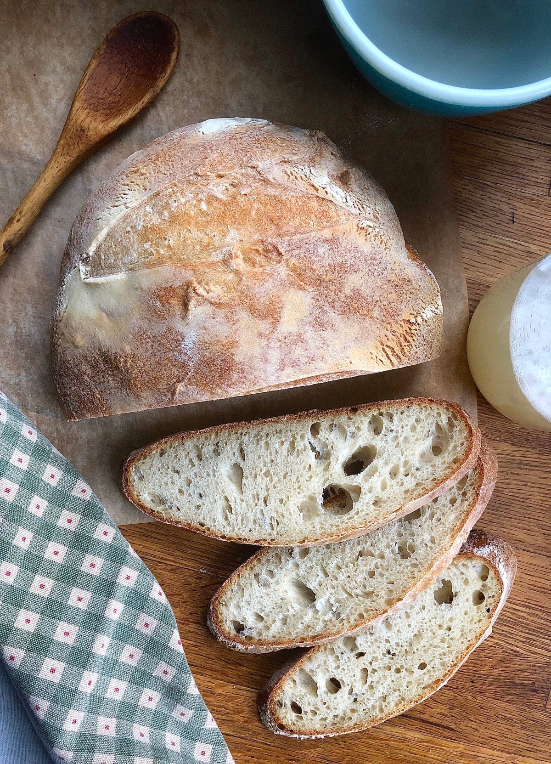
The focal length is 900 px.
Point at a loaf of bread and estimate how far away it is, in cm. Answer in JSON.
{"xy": [234, 275], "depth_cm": 46.5}
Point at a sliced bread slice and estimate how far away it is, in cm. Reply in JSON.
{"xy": [304, 471], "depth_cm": 53.2}
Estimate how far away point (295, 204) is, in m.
0.473
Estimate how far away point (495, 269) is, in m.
0.555
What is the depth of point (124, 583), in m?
0.511
